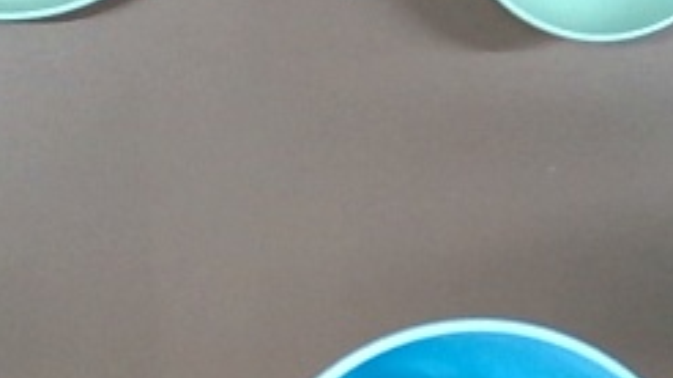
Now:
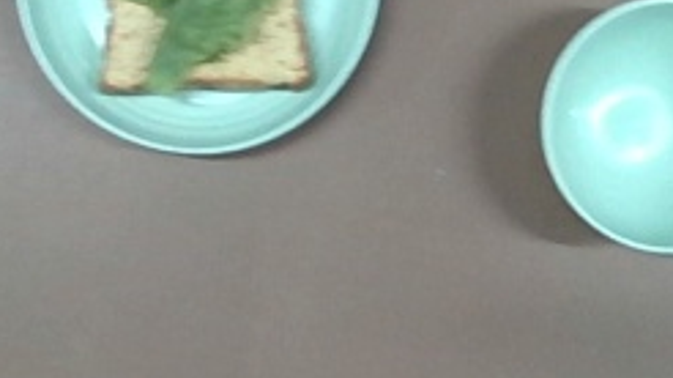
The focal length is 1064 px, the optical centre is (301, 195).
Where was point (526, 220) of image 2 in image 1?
[451, 29]
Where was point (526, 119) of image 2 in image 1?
out of view
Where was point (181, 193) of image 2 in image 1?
[38, 67]
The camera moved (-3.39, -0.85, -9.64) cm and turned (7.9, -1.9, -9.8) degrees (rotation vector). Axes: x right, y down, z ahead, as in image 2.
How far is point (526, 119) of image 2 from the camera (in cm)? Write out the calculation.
In image 1: out of view, so can't triangulate
Depth by eye ~ 60.9 cm
